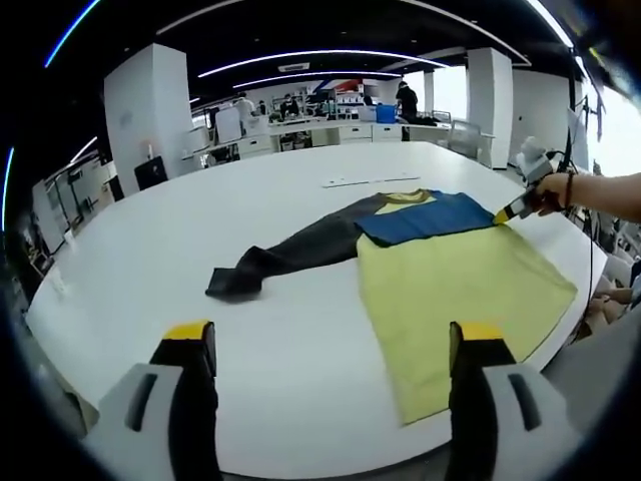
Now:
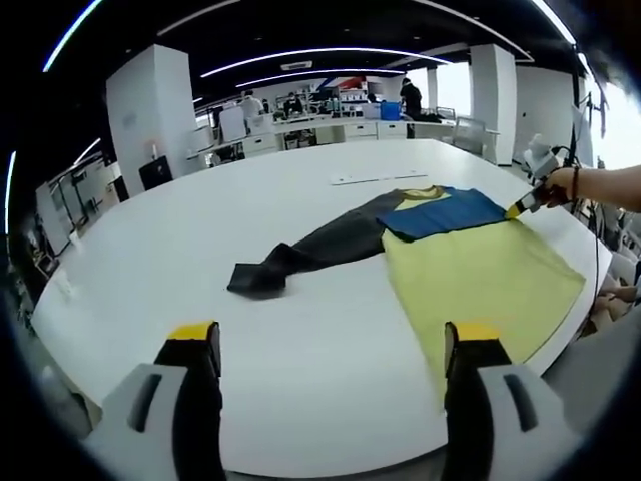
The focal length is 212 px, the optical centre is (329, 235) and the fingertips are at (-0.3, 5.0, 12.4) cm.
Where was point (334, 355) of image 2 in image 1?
[303, 359]
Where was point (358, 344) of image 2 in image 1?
[327, 349]
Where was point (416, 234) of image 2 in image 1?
[392, 240]
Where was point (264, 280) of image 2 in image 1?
[239, 284]
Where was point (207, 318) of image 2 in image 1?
[200, 318]
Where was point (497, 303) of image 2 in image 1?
[478, 310]
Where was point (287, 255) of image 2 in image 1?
[260, 258]
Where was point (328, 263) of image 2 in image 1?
[301, 266]
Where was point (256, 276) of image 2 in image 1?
[231, 280]
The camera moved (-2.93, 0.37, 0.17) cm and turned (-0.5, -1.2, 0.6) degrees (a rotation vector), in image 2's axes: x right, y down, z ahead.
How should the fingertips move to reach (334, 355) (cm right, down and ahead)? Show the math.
In image 1: (303, 359)
Lens distortion: too large to triangulate
Depth ≈ 19.6 cm
Right of the camera ≈ 0.4 cm
Down from the camera ≈ 12.5 cm
Offset = (right, down, depth) - fingertips = (0.4, 12.5, 19.6) - (-0.3, 5.0, 12.4) = (0.7, 7.5, 7.2) cm
Between the fingers? no
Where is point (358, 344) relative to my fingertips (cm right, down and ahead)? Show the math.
In image 1: (327, 349)
Lens distortion: too large to triangulate
Depth ≈ 20.4 cm
Right of the camera ≈ 3.0 cm
Down from the camera ≈ 11.6 cm
Offset = (right, down, depth) - fingertips = (3.0, 11.6, 20.4) - (-0.3, 5.0, 12.4) = (3.3, 6.6, 8.0) cm
Between the fingers? no
